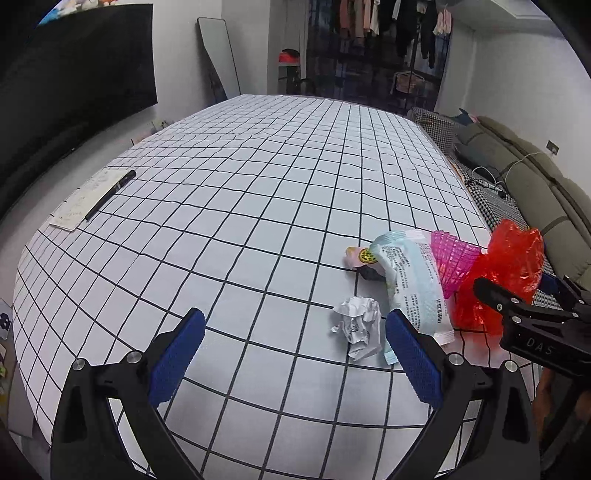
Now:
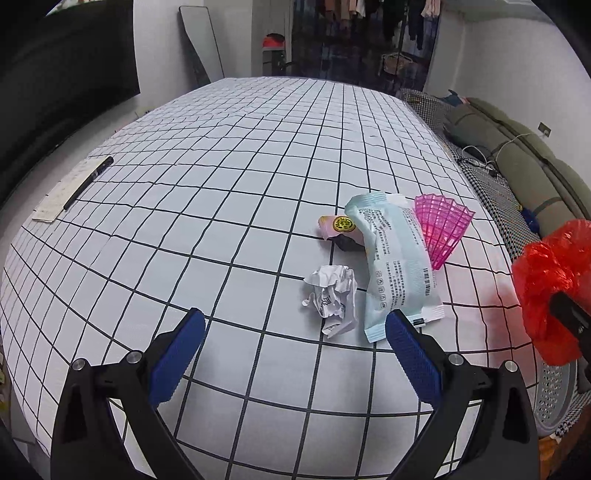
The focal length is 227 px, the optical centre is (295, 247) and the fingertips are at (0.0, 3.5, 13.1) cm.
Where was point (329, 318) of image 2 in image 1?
[356, 344]
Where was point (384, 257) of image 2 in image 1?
[403, 291]
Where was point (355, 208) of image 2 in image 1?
[378, 247]
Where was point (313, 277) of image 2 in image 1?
[342, 308]
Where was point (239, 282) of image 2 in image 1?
[273, 309]
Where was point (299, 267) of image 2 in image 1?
[328, 296]
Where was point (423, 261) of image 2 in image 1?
[436, 294]
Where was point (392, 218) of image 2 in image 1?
[410, 255]
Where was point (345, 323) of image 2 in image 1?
[369, 348]
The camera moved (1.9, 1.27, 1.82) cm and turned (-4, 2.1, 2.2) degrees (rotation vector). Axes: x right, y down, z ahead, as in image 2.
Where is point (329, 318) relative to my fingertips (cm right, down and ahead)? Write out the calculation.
Match in image 1: (356, 344)
Lens distortion: too large to triangulate
Depth ≈ 14.4 cm
Right of the camera ≈ 2.2 cm
Down from the camera ≈ 4.7 cm
From the fingertips = (right, down, depth) - fingertips = (2.2, 4.7, 14.4) - (0.0, 3.5, 13.1) = (2.2, 1.2, 1.3) cm
Between the fingers? maybe
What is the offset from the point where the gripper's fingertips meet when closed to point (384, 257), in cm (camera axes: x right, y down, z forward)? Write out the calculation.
Match in image 1: (403, 291)
Lens distortion: too large to triangulate
Depth ≈ 14.2 cm
Right of the camera ≈ 5.8 cm
Down from the camera ≈ 0.7 cm
From the fingertips = (right, down, depth) - fingertips = (5.8, 0.7, 14.2) - (0.0, 3.5, 13.1) = (5.8, -2.8, 1.1) cm
Between the fingers? no
